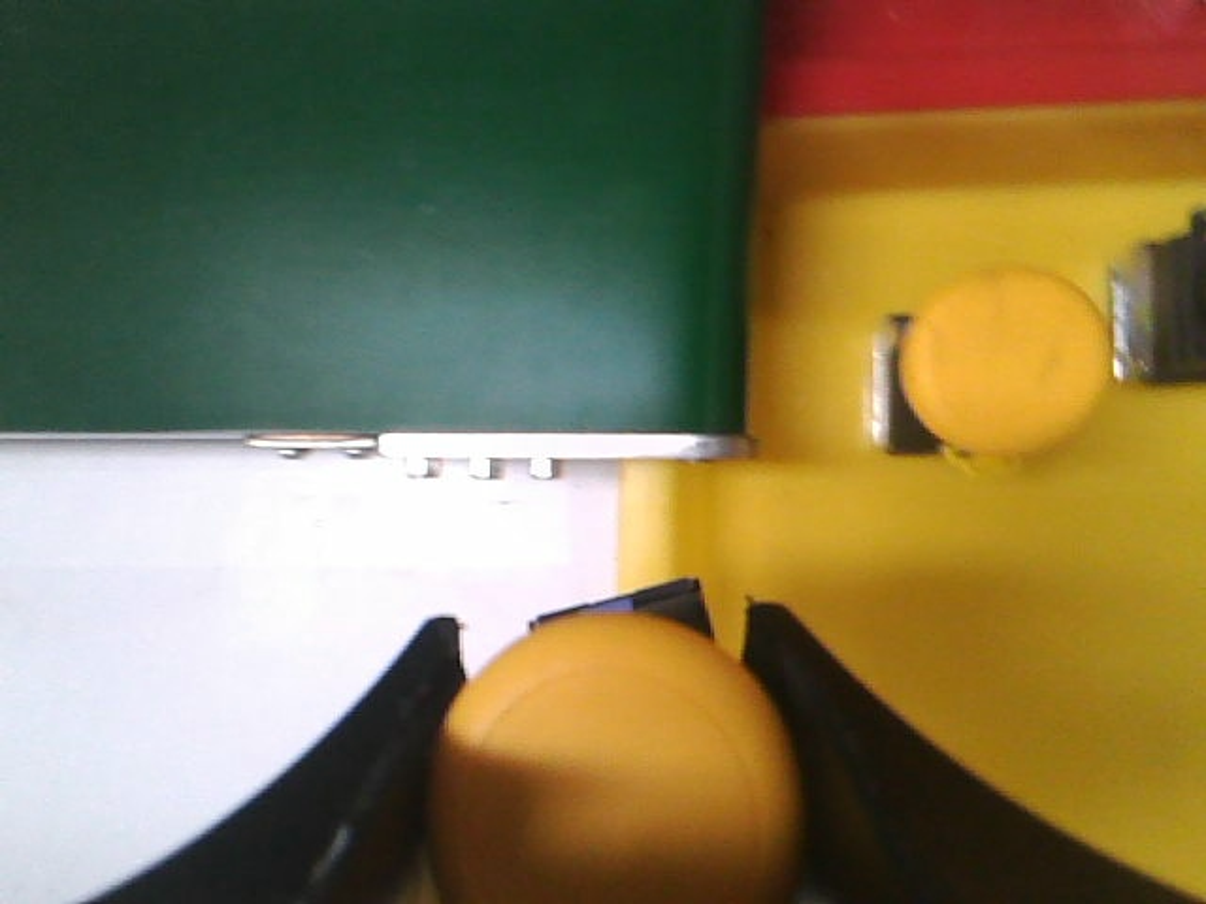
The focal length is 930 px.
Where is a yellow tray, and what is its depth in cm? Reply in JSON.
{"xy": [1020, 611], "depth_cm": 24.8}
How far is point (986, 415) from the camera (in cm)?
18.2
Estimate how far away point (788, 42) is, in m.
0.238
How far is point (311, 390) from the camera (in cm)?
20.8
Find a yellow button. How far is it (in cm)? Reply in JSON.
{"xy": [1007, 349], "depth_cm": 18.1}
